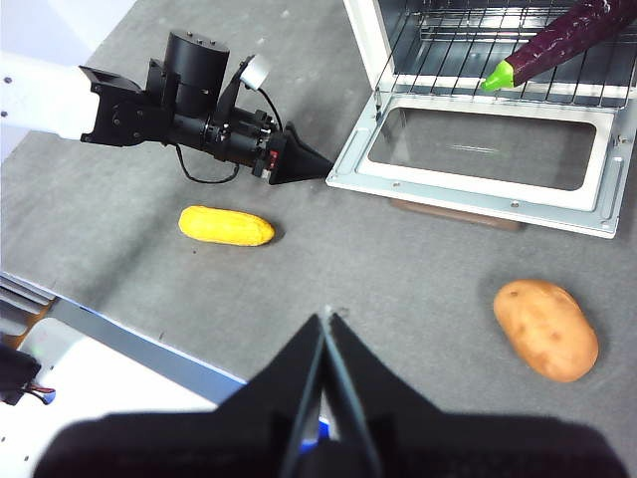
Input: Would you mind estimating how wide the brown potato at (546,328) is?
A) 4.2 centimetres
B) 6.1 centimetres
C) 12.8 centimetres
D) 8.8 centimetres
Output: B
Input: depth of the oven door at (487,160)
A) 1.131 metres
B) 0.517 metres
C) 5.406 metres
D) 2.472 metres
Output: B
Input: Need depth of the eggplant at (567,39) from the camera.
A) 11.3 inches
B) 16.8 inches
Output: B
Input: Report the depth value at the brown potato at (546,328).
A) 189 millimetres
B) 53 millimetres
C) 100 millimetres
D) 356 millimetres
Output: D
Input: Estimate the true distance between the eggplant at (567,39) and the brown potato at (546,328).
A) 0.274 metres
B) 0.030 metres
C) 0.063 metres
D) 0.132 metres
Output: A
